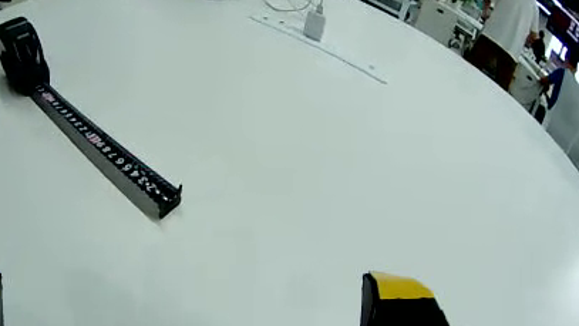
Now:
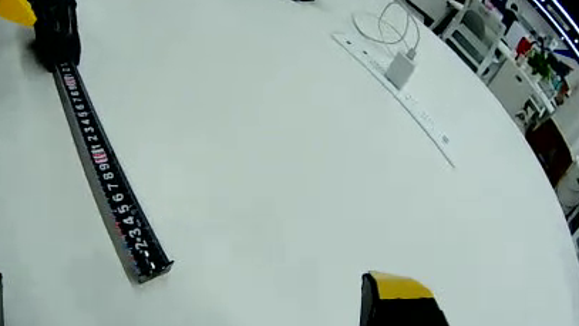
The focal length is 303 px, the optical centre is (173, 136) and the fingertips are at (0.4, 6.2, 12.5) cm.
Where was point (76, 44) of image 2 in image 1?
[44, 67]
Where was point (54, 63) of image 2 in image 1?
[29, 87]
